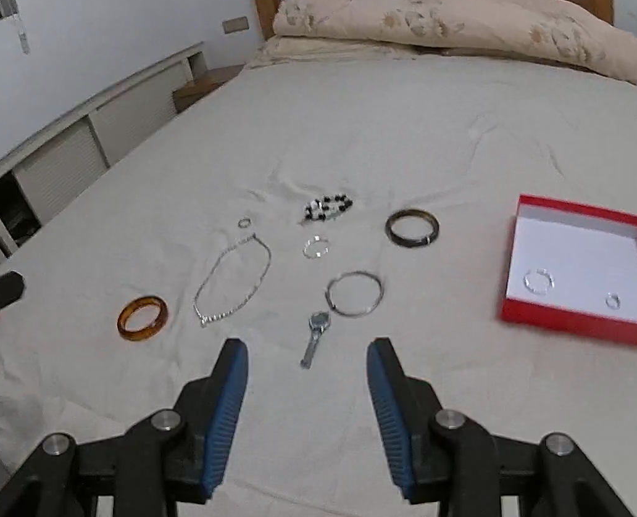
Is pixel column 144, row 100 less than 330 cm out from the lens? Yes
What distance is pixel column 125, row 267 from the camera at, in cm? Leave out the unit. 56.2
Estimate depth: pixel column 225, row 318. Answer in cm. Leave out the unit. 44.6
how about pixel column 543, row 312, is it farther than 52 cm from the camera No
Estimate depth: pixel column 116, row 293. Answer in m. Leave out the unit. 0.515
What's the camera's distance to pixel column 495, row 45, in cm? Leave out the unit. 111.0
